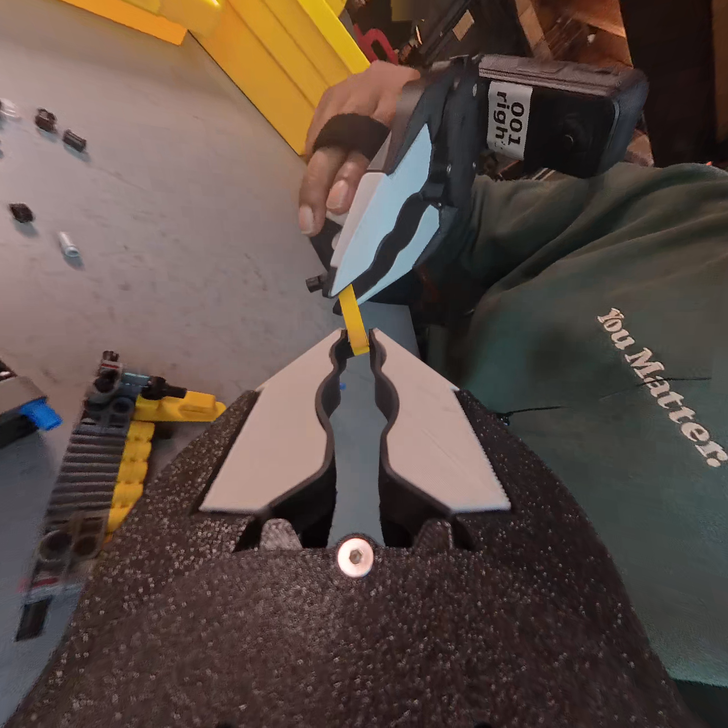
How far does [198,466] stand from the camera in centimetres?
7.2

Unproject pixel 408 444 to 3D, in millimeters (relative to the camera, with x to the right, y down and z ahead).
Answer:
(12, 21, 78)

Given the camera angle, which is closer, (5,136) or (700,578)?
(5,136)

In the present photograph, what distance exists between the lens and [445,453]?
0.076m

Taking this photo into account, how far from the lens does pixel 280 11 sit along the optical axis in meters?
0.286

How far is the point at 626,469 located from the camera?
0.652ft

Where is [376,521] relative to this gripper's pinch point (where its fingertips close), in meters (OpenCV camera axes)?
(0.008, 0.113, 0.039)

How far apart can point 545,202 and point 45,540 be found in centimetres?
43.5

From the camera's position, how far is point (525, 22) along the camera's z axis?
4239 millimetres

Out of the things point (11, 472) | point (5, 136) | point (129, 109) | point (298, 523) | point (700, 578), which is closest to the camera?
point (298, 523)

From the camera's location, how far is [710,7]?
8.635 feet

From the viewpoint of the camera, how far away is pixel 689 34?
276.7 cm

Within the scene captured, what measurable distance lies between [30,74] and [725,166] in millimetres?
5413

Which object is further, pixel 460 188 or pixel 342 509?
pixel 460 188

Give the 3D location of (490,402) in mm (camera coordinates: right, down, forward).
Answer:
(110, 34, 266)

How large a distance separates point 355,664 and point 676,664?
0.251 meters

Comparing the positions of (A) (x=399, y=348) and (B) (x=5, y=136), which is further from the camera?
(B) (x=5, y=136)

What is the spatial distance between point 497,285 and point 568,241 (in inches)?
3.05

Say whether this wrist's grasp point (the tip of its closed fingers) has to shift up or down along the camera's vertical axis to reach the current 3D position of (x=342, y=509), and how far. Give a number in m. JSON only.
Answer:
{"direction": "down", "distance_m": 0.099}

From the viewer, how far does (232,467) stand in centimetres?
7.2

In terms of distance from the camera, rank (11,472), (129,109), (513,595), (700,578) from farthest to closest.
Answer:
(129,109) > (700,578) > (11,472) > (513,595)

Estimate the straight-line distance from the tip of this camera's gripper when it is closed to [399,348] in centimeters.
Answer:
3.8

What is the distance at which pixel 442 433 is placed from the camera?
0.082 m

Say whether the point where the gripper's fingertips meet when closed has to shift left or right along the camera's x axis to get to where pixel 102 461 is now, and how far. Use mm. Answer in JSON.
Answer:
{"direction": "left", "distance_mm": 93}

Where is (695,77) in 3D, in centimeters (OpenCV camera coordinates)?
(320.6, -277.3, 295.7)

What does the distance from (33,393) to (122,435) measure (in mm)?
36

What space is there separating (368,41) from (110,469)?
160.5cm
